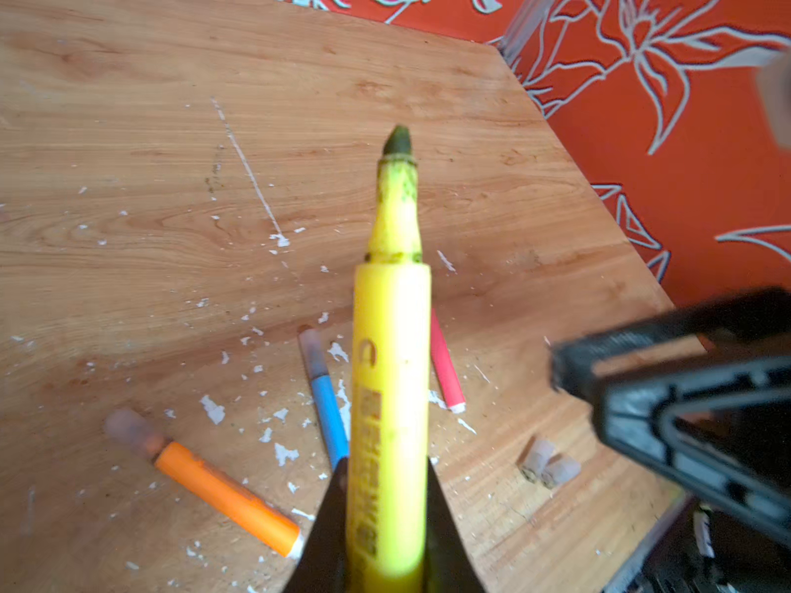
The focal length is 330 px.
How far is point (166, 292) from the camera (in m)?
0.245
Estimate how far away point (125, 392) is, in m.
0.210
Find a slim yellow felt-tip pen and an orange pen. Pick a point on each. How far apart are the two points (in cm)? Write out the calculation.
Slim yellow felt-tip pen: pixel (385, 520), depth ≈ 5.8 cm
Orange pen: pixel (128, 429), depth ≈ 20.1 cm
Difference across the image ≈ 15.7 cm
Depth difference = 20.1 − 5.8 = 14.3 cm
Straight-line distance = √(difference across the image² + depth difference²) = √(15.7² + 14.3²) = 21.2 cm
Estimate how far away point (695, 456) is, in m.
0.078
